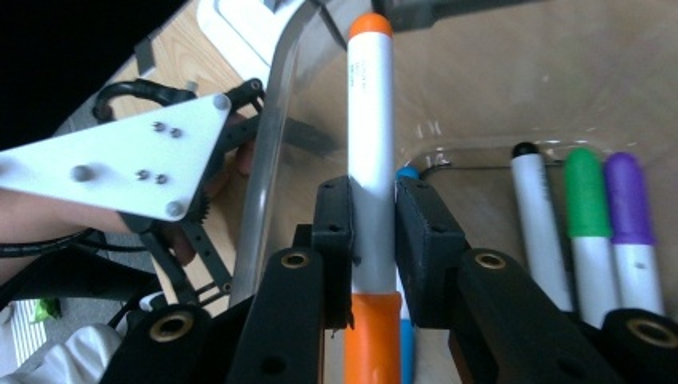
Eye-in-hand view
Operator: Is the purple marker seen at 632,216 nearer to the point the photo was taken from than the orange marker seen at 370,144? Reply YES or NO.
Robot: NO
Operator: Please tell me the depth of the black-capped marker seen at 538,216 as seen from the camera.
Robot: The black-capped marker seen at 538,216 sits about 18.0 cm away.
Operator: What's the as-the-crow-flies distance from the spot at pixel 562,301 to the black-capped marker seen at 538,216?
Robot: approx 4.2 cm
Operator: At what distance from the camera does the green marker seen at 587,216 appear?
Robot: It's roughly 16.9 cm from the lens.
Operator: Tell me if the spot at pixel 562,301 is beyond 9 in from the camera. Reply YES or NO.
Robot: NO
